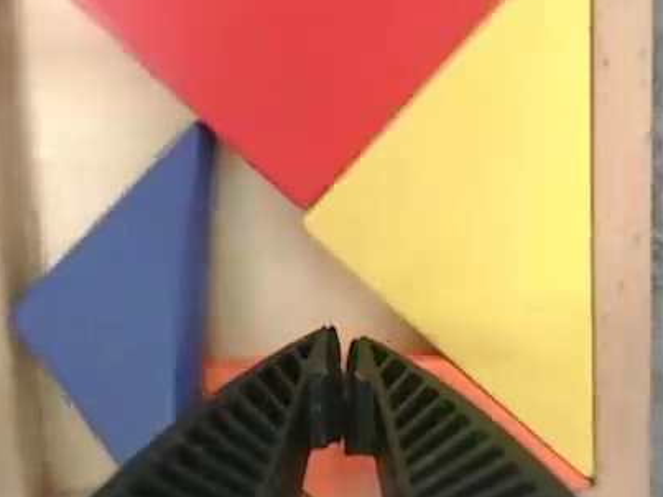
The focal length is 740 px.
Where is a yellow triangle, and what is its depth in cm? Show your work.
Position in the image: (494, 239)
Edge pixels: (321, 199), (591, 197)
Apparent span = √((591 - 321)² + (199 - 197)²) = 270 px
True span ≈ 4.6 cm
Distance from the camera = focal length · true span / apparent span = 740 · 4.6 / 270 = 12.6 cm
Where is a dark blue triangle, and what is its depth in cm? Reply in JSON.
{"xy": [125, 311], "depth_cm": 12.8}
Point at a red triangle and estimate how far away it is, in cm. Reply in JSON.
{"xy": [306, 25], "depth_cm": 12.3}
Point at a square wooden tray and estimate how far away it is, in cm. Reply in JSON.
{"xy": [621, 171], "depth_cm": 12.6}
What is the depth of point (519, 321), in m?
0.13
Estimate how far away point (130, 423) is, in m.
0.13
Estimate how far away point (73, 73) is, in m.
0.13
